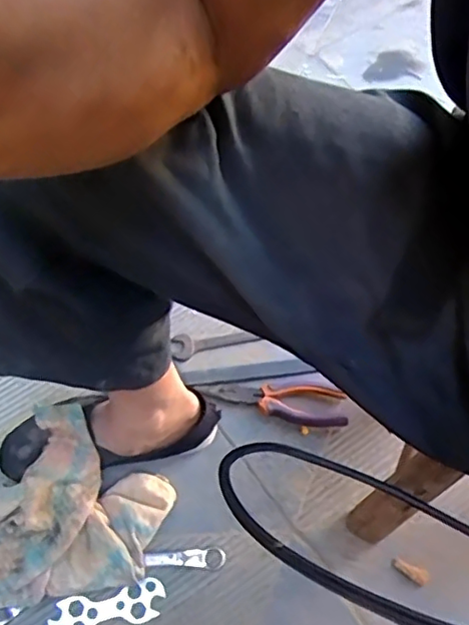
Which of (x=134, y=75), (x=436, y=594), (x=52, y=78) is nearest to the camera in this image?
(x=52, y=78)

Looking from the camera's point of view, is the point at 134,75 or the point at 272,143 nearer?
the point at 134,75

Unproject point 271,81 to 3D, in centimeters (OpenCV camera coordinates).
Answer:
(1.9, -12.7, 34.9)

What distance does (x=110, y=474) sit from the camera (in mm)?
689

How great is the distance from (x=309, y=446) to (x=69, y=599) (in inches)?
12.71

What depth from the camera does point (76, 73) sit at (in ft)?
0.677

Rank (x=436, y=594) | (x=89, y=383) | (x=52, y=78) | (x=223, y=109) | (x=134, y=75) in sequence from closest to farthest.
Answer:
(x=52, y=78), (x=134, y=75), (x=223, y=109), (x=89, y=383), (x=436, y=594)

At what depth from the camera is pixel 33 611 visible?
62.2 cm

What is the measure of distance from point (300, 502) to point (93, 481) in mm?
238

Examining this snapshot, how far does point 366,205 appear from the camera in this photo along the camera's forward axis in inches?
14.02

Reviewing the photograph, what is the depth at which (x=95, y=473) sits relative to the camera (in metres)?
0.646

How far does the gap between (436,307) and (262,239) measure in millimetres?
115

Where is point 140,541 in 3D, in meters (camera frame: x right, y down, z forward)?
(-0.101, 0.248, 0.633)

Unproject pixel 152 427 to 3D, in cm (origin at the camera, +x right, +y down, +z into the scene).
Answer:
(-8.6, 12.1, 62.6)

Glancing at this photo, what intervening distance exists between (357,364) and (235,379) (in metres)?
0.373

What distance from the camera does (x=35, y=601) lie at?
23.95 inches

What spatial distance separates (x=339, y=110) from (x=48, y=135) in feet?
0.665

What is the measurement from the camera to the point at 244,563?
0.654 m

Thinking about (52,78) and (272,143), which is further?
(272,143)

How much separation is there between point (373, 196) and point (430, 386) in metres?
0.129

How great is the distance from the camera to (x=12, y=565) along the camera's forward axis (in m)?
0.613

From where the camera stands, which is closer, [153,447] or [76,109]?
[76,109]

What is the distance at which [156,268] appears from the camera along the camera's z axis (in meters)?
0.361
